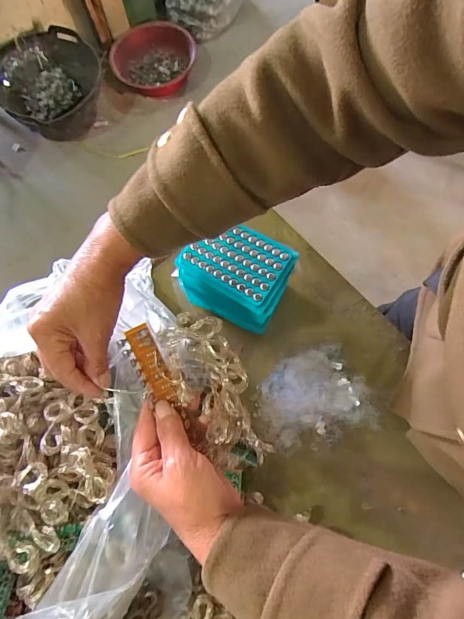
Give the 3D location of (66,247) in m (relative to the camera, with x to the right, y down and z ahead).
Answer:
(-0.670, -0.251, 1.513)

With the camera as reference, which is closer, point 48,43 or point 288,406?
point 288,406

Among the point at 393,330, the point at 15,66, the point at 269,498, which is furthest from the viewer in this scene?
the point at 15,66

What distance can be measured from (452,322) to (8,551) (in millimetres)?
388

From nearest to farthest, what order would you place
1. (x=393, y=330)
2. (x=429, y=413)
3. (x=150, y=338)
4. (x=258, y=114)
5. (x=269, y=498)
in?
1. (x=258, y=114)
2. (x=150, y=338)
3. (x=429, y=413)
4. (x=269, y=498)
5. (x=393, y=330)

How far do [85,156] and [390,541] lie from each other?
5.345ft

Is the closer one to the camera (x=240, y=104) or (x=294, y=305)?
(x=240, y=104)

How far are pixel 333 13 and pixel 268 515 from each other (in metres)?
0.34

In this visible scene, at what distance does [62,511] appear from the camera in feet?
1.07

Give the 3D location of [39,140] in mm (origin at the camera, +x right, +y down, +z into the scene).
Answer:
(-815, -716, 1585)

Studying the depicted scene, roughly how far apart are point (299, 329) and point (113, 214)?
14.05 inches

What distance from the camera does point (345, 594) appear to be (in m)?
0.23

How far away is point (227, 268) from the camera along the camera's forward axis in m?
0.47

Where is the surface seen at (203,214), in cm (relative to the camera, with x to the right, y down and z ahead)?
(-2.3, -7.4, 29.4)

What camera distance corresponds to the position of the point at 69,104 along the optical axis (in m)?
1.58

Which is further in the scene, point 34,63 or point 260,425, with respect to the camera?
point 34,63

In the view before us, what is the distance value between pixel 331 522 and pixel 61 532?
0.33 metres

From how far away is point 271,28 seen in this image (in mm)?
1926

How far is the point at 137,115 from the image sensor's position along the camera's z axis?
1.62 metres

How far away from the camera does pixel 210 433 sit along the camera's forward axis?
334 mm

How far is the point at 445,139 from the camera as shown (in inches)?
9.57

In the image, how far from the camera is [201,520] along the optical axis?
27.3cm

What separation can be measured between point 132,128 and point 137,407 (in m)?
1.55
